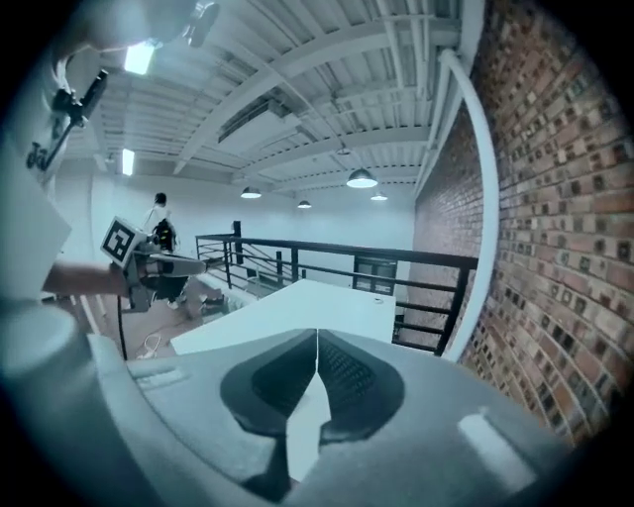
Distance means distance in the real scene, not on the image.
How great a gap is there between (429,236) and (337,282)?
14.900 feet

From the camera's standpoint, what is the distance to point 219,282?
245.0 centimetres

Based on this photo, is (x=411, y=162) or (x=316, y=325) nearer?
(x=316, y=325)

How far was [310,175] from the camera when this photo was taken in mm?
5015

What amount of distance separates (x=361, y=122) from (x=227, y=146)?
242.8 centimetres

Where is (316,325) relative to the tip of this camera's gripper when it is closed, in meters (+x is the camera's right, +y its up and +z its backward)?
(-0.005, -0.211, -0.430)

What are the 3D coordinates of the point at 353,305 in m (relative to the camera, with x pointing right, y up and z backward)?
(0.159, -0.237, -0.683)

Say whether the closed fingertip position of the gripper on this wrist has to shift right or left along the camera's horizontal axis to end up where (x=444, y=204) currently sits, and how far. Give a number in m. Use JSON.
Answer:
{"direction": "right", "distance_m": 1.810}

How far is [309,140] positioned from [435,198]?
106.30 inches

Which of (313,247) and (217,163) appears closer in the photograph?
(313,247)

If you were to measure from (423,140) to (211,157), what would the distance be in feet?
15.498

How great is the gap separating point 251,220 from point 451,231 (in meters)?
5.750

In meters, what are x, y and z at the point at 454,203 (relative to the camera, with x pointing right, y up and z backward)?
(1.595, 0.621, -1.366)

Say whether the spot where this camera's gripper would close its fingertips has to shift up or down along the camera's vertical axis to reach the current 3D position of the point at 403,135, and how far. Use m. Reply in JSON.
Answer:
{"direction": "up", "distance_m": 2.156}

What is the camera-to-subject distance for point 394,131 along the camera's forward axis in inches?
79.90

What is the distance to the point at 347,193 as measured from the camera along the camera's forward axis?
19.918 ft

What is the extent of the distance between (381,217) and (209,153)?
6009mm

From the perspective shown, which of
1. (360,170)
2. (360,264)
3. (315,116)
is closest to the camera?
(315,116)

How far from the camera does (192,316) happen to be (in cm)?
159.6

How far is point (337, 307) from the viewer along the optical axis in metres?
0.667

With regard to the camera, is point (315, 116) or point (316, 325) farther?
point (315, 116)

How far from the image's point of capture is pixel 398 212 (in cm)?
530.7

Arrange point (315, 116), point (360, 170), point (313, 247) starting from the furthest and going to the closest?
point (360, 170)
point (315, 116)
point (313, 247)

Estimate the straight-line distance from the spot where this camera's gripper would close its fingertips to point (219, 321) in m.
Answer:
0.588

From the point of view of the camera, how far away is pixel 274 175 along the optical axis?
4977 millimetres

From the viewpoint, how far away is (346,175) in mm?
4512

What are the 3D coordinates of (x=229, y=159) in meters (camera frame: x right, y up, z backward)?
(-2.431, 2.585, -3.264)
